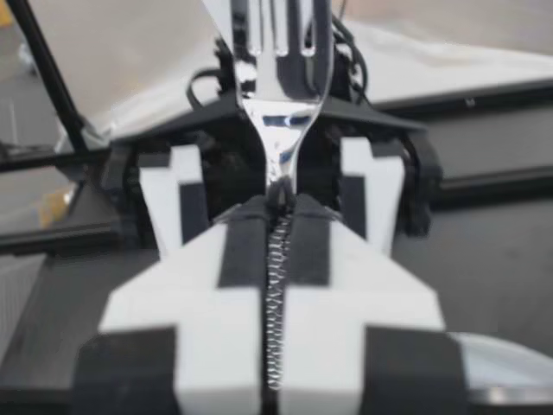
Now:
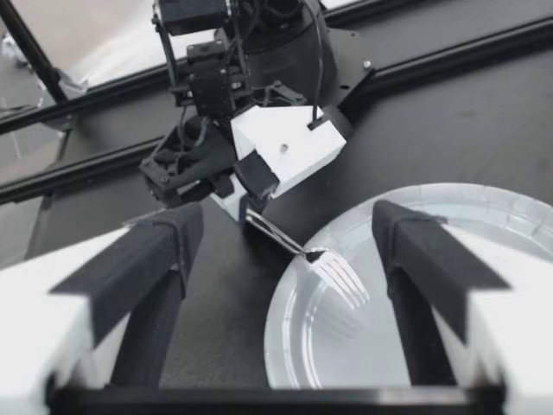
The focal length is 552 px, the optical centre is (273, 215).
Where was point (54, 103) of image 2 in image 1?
[72, 150]
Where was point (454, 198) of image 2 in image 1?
[495, 354]
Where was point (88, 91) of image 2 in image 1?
[110, 143]
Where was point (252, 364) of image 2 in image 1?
out of view
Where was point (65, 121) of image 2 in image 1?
[80, 171]
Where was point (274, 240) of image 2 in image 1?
hidden
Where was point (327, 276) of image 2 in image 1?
out of view
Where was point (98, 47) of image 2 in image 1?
[127, 98]
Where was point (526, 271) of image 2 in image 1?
on the gripper
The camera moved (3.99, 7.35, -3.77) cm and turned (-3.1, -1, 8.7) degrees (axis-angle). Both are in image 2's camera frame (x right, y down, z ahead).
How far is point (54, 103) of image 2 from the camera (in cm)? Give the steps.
Same point in image 1: (72, 150)
Lens distortion: small
Corrected for the turn = (72, 150) rotated by (3.1, 1, -8.7) degrees = (72, 151)
Shift in y = 151 - 103 = 48 px
Pixels from centre = 151 - 215 = -64 px
Depth = (focal length × move down - pixels from centre × move ahead) / shift = (552 × 7.35 - (-64) × (-3.77)) / 48 = (4057.2 - 241.28) / 48 = 3815.92 / 48 = 79.5 cm
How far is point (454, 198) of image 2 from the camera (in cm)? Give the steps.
Same point in image 1: (495, 354)
Lens distortion: small
Corrected for the turn = (495, 354) rotated by (3.1, 1, -8.7) degrees = (520, 288)
Shift in y = 288 - 198 = 90 px
Pixels from centre = 288 - 215 = 73 px
Depth = (focal length × move down - pixels from centre × move ahead) / shift = (552 × 7.35 - 73 × (-3.77)) / 90 = (4057.2 - (-275.21)) / 90 = 4332.41 / 90 = 48.1 cm
